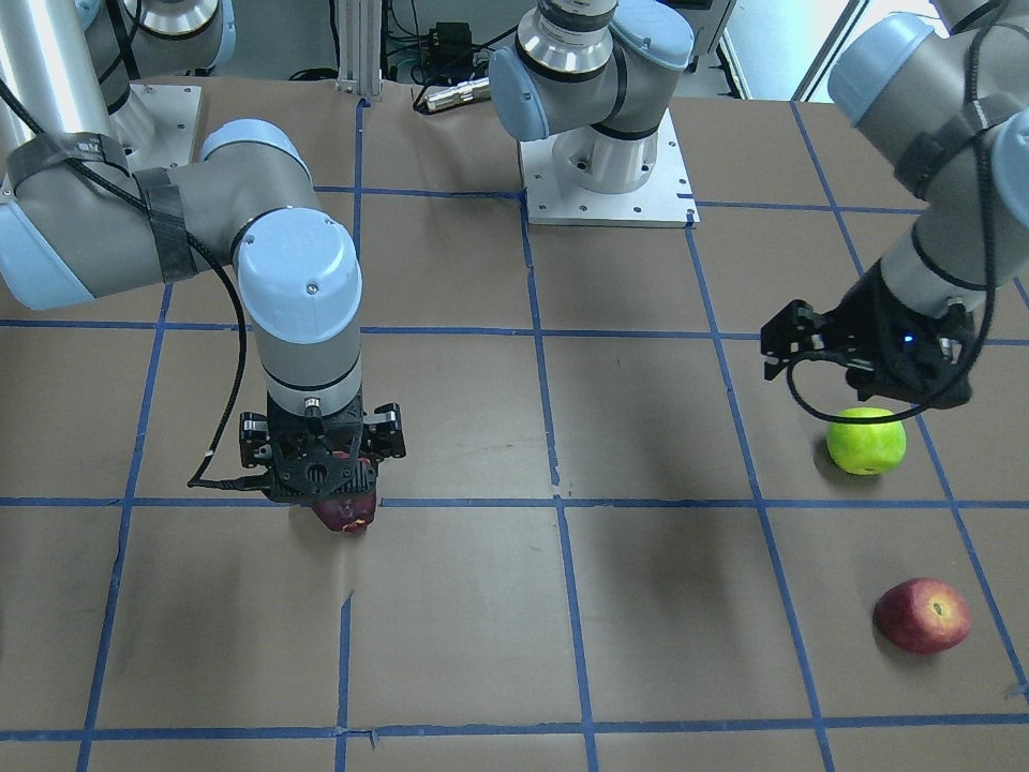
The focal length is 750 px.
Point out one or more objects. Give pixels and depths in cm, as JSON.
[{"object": "red yellow apple", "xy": [924, 615], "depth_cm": 75.8}, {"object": "aluminium frame post", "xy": [360, 23], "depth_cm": 108.9}]
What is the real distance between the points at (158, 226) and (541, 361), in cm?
57.2
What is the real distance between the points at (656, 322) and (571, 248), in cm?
15.9
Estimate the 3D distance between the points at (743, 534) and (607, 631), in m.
0.206
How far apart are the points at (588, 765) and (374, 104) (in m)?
0.961
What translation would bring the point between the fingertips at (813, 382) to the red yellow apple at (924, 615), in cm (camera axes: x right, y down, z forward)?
12.3, 23.7, 1.8
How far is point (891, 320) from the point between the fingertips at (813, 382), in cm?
16.1
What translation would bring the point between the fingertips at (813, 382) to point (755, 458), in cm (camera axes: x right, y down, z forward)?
1.8, 9.0, 16.4
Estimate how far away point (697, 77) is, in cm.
227.1
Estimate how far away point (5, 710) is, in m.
0.730
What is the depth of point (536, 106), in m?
0.901
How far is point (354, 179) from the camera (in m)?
1.099
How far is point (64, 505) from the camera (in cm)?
83.4
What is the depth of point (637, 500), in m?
0.870
